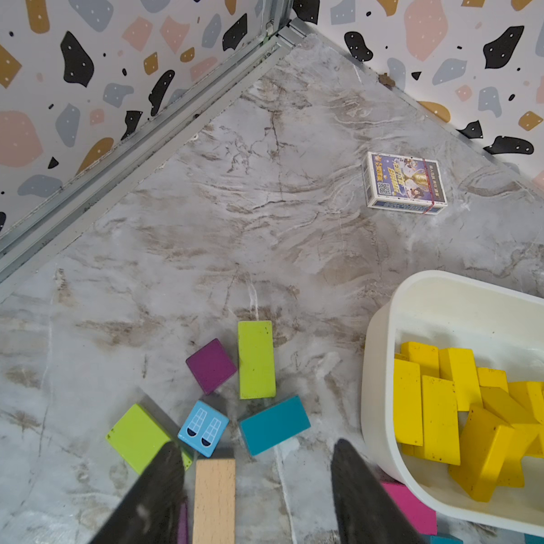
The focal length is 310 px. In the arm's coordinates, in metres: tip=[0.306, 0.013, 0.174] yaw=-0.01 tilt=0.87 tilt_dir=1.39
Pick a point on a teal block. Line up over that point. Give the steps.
Teal block: pixel (283, 420)
Where the gripper would land: (220, 432)
Error right in the picture ≈ 0.046 m
Error up in the picture ≈ 0.007 m
Picture right, in the arm's axes = (cos(yaw), sin(yaw)) = (cos(-0.01), sin(-0.01)) = (1.000, -0.010)
Picture up, in the arm's axes = (-sin(yaw), cos(yaw)) = (0.010, 1.000)
Move = error right * picture right + error up * picture up = 0.046 * (1.000, -0.010) + 0.007 * (0.010, 1.000) = (0.046, 0.007) m
Target = tip + move = (0.306, 0.013) + (0.046, 0.007) = (0.352, 0.020) m
Length of the move = sqrt(0.046^2 + 0.007^2) = 0.047 m
Already lined up (within 0.02 m)? 0.047 >= 0.02, so no
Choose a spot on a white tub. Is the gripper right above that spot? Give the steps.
White tub: pixel (531, 337)
Where the gripper would land: (220, 432)
Error right in the picture ≈ 0.293 m
Error up in the picture ≈ 0.077 m
Picture right, in the arm's axes = (cos(yaw), sin(yaw)) = (cos(-0.01), sin(-0.01)) = (1.000, -0.010)
Picture up, in the arm's axes = (-sin(yaw), cos(yaw)) = (0.010, 1.000)
Move = error right * picture right + error up * picture up = 0.293 * (1.000, -0.010) + 0.077 * (0.010, 1.000) = (0.294, 0.074) m
Target = tip + move = (0.306, 0.013) + (0.294, 0.074) = (0.600, 0.087) m
Length of the move = sqrt(0.294^2 + 0.074^2) = 0.303 m
Lined up (within 0.02 m)? 0.303 >= 0.02, so no
